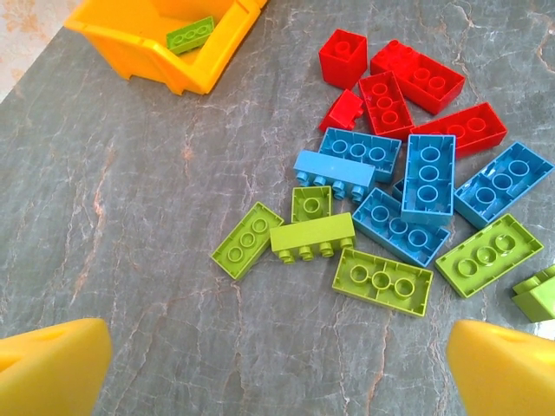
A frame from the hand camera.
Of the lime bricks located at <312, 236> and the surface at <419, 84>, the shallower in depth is the lime bricks located at <312, 236>.
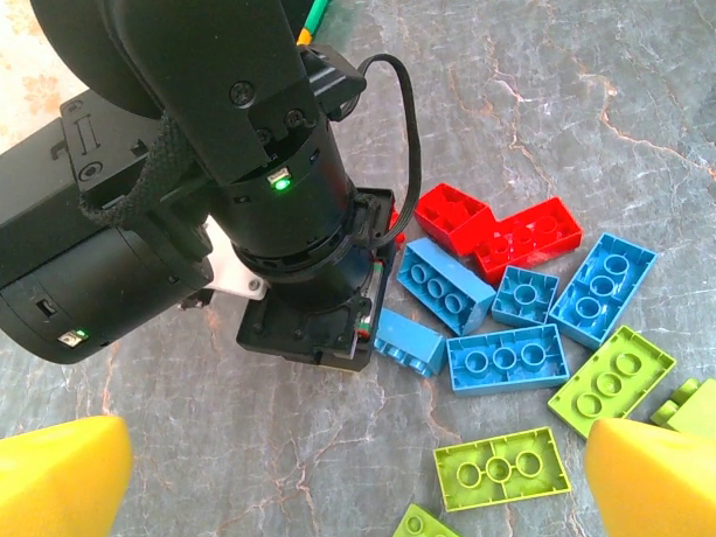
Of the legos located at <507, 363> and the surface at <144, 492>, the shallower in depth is the legos located at <507, 363>.
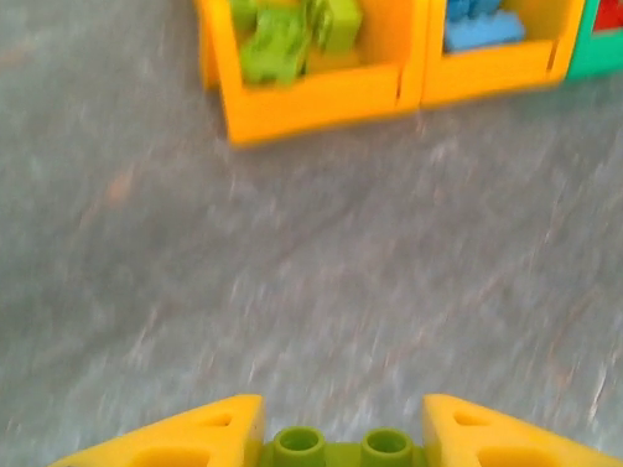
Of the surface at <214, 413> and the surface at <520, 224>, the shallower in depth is the surface at <214, 413>.
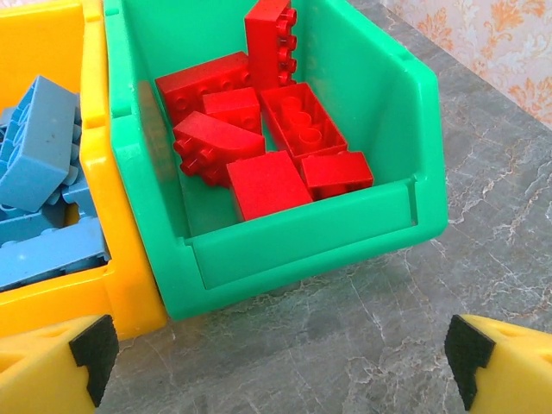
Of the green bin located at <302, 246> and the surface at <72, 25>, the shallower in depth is the green bin located at <302, 246>.
